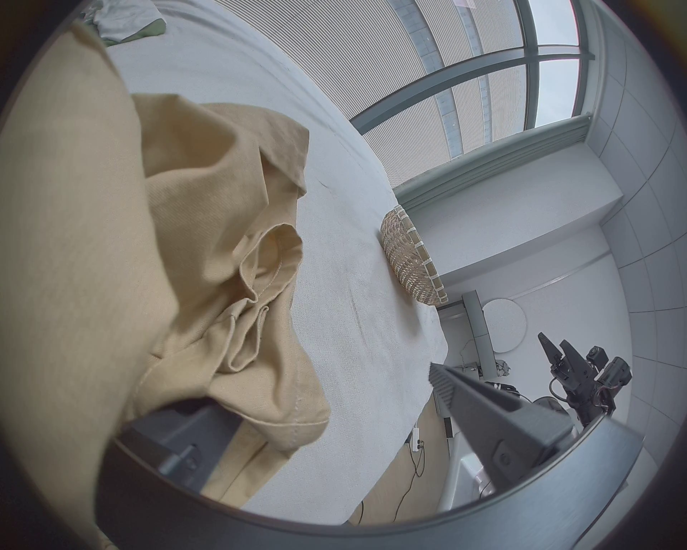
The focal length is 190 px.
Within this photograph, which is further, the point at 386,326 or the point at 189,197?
the point at 386,326

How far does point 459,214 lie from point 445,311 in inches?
45.14

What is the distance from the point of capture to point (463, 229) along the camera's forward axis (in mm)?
1585

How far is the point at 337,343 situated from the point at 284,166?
17.4 centimetres

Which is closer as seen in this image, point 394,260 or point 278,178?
point 278,178

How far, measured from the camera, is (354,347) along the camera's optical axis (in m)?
0.217

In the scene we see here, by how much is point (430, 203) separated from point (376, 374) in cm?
197.2

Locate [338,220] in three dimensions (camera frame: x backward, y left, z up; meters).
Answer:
(-0.297, 0.007, 0.090)

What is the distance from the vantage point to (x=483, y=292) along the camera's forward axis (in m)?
1.888

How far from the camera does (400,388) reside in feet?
0.914

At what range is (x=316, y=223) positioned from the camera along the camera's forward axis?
9.54 inches

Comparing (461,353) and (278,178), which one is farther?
(461,353)

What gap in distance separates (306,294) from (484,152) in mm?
1949

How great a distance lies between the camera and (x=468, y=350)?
1848 millimetres

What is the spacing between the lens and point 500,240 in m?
1.378

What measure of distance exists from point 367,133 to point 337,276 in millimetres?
1361

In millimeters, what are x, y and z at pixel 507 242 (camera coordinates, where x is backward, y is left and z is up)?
(-1335, -1517, 298)

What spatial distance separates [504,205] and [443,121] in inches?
38.84

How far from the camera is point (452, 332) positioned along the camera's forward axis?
2.029m

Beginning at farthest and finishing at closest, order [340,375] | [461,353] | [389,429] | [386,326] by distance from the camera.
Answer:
[461,353] > [386,326] > [389,429] > [340,375]

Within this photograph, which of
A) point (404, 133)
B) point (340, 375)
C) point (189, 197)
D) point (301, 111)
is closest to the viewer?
point (189, 197)

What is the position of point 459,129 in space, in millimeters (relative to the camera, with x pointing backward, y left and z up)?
(-1093, -938, 1172)

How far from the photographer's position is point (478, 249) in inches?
58.87
